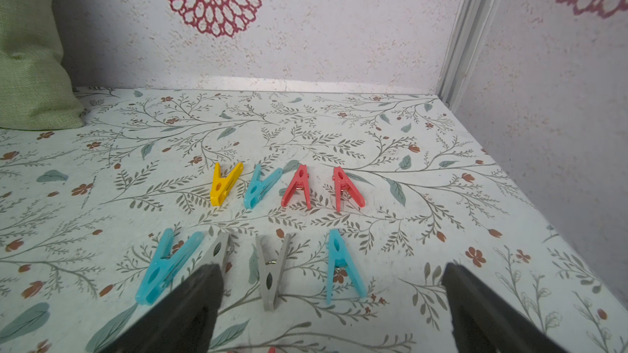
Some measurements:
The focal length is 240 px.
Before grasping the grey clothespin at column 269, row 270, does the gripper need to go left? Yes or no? Yes
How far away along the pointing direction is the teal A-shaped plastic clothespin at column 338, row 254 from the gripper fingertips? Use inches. Around 3.1 in forward.
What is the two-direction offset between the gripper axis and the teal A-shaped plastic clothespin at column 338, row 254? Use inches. The gripper should go 0.2 in right and 3.1 in down.
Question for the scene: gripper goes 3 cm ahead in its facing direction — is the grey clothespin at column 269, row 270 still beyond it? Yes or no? Yes
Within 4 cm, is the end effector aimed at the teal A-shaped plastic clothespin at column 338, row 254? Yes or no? No
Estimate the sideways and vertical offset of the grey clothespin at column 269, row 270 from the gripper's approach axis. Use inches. To center the grey clothespin at column 269, row 270 on the tool axis, the gripper moves 2.0 in left and 3.1 in down.
